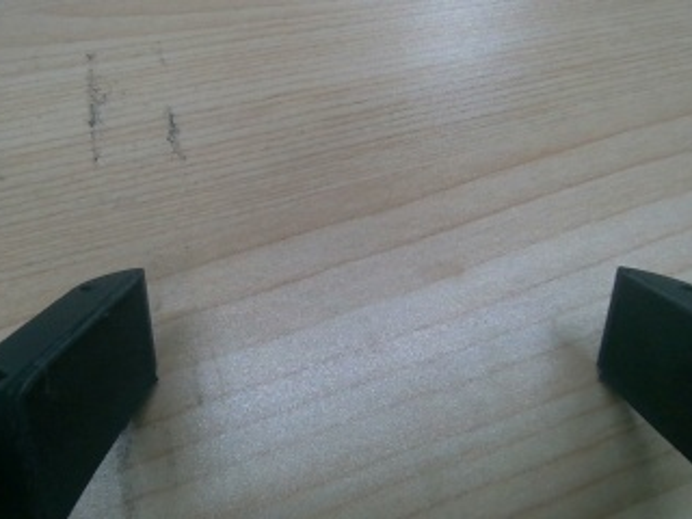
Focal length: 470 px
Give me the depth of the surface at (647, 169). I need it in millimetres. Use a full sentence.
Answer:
The z-distance from the camera to the surface at (647, 169) is 122 millimetres.
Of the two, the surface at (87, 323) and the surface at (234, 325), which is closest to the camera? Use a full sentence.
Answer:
Between the surface at (87, 323) and the surface at (234, 325), the one closer to the camera is the surface at (87, 323).
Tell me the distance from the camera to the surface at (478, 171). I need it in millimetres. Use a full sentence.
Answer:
In this image, the depth of the surface at (478, 171) is roughly 121 millimetres.
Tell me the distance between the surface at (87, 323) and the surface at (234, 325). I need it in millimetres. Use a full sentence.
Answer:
As the crow flies, the surface at (87, 323) to the surface at (234, 325) is 38 millimetres.
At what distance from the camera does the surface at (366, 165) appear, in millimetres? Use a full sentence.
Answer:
In this image, the depth of the surface at (366, 165) is roughly 121 millimetres.
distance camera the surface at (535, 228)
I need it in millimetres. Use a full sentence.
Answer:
The surface at (535, 228) appears at a camera distance of 114 millimetres.
